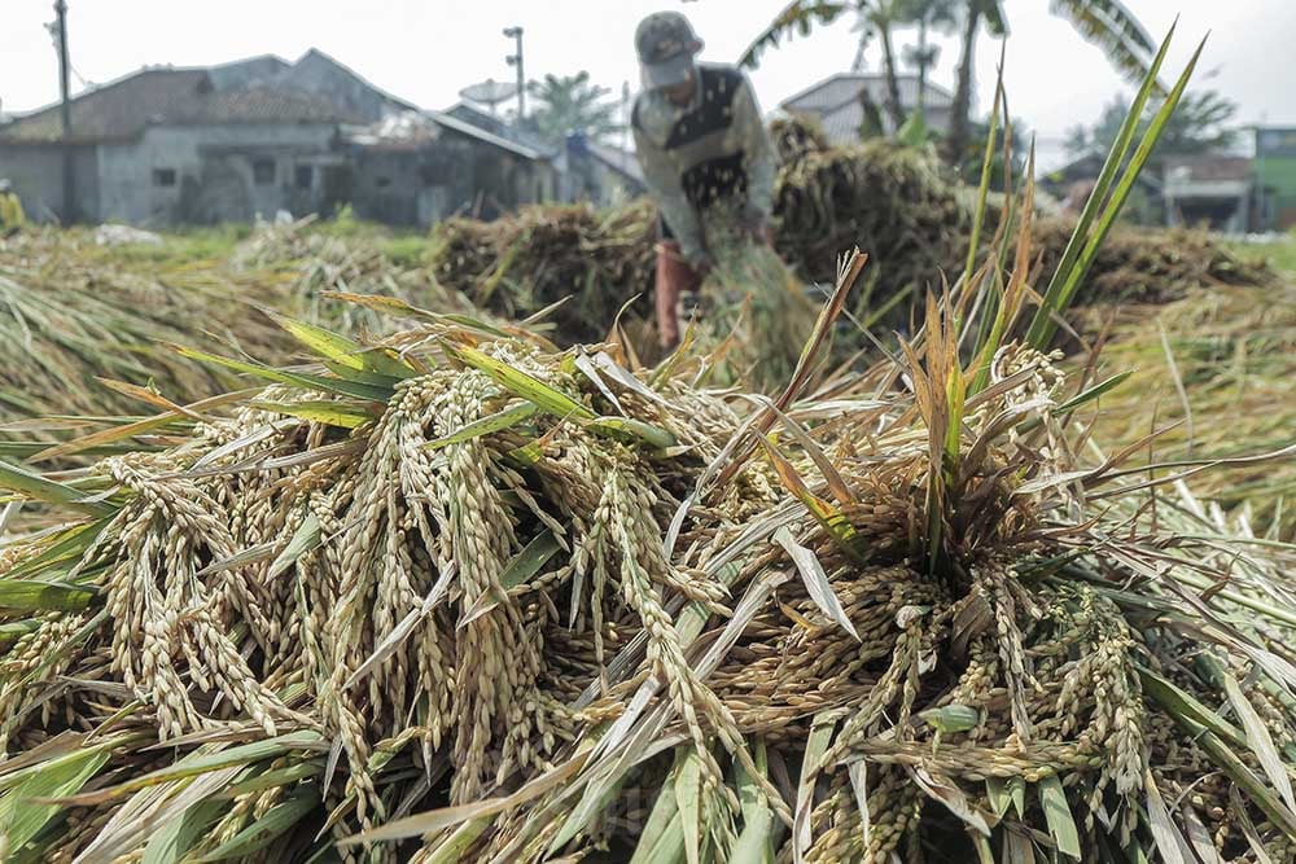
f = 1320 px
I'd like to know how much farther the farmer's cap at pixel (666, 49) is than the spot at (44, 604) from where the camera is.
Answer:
about 249 cm
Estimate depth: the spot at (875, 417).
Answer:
about 237 cm
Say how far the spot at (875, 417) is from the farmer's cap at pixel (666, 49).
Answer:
about 275 cm
